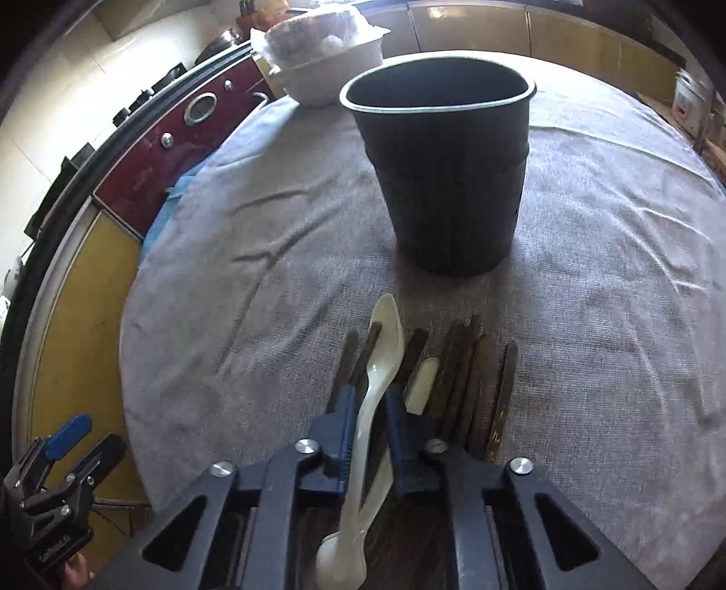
What is the distance between the camera and the black cup located at (447,181)? A rough figure will do. Don't use digits.

Four inches

What is the distance between the camera and point (517,493)? A rough figure will do. Don't use digits.

Two inches

What is the distance between the camera and point (317,309)? A rough figure will do. Don't use digits.

Seven inches

What is the distance between the camera and point (399,467)? A rough figure will do. Don't use digits.

Three inches

What is the distance between the camera and point (216,130)? A rough figure will do. Don't use digits.

Seventeen inches

